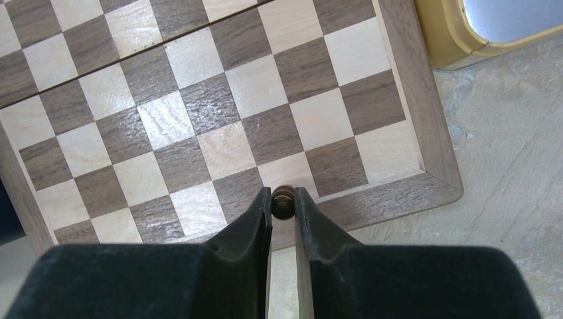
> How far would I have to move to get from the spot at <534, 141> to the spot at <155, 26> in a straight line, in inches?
Around 10 in, point to point.
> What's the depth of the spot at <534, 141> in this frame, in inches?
Its depth is about 7 in.
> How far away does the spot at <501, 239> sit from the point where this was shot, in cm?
Maybe 19 cm.
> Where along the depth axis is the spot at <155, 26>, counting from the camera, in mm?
172 mm.
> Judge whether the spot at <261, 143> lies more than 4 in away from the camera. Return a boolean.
True
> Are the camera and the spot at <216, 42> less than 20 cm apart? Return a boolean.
True
